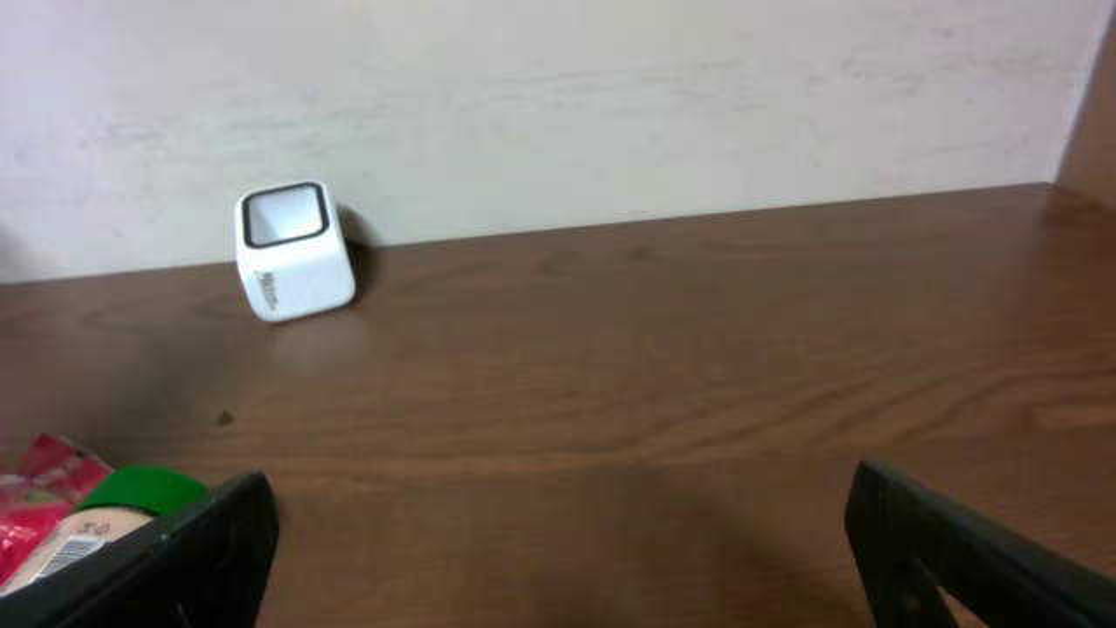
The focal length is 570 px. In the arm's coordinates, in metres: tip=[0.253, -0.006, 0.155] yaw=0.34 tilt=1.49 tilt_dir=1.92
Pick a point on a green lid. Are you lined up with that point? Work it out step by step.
Green lid: pixel (149, 489)
Spot straight below the gripper: below the picture
Gap right in the picture ≈ -0.191 m
Gap up in the picture ≈ 0.110 m
Picture right, in the arm's axes = (cos(yaw), sin(yaw)) = (cos(0.34), sin(0.34)) = (0.943, 0.333)
Picture up, in the arm's axes = (-sin(yaw), cos(yaw)) = (-0.333, 0.943)
Move = gap right · picture right + gap up · picture up = -0.191 · (0.943, 0.333) + 0.110 · (-0.333, 0.943) = (-0.217, 0.040) m
Goal = tip + move = (0.253, -0.006) + (-0.217, 0.040) = (0.036, 0.034) m
Length of the move = √((-0.217)² + 0.040²) = 0.221 m
Lined up (within 0.02 m)? 0.221 ≥ 0.02, so no
